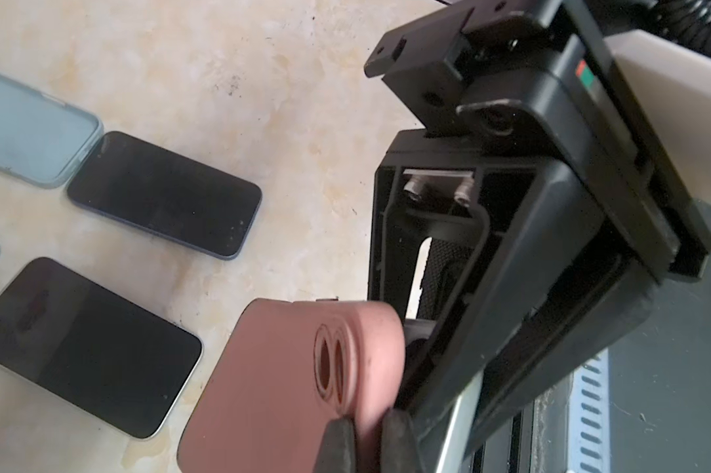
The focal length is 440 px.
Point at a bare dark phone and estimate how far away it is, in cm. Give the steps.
Position in the image: (140, 184)
Opposite edges: (84, 162), (250, 227)
Size in pixels = √((250 - 84)² + (227 - 162)²) = 178 px
True size ≈ 14.9 cm
Depth = focal length × true size / size in pixels = 440 × 14.9 / 178 = 36.8 cm
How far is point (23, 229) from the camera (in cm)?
34.6
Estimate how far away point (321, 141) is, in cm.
45.1
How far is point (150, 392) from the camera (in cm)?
30.8
